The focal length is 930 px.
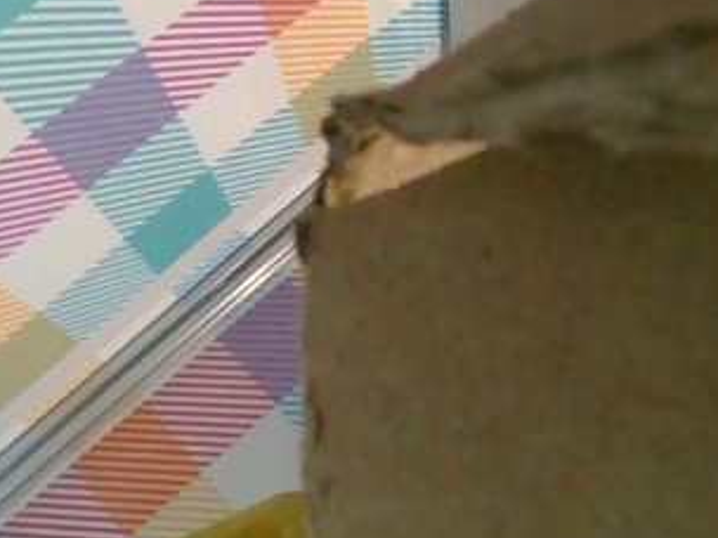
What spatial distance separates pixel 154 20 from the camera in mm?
567

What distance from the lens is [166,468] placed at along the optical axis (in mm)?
849

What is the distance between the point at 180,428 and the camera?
2.824 ft

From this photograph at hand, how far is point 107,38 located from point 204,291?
36.3 centimetres

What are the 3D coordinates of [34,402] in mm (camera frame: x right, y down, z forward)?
(-286, 117, 815)

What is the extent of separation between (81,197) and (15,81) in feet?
0.46

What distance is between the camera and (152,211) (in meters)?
0.73

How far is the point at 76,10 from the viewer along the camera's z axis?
516 mm

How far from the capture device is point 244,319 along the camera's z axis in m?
0.89

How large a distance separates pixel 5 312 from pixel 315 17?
321mm

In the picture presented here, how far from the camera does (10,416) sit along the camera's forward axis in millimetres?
801

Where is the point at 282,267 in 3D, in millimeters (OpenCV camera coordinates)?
(-75, -2, 899)

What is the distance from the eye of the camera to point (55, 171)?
60.7cm

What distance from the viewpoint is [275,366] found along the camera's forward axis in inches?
34.36

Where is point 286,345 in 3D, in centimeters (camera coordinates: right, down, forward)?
(-6.8, 7.1, 87.9)

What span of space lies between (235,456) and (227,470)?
14mm
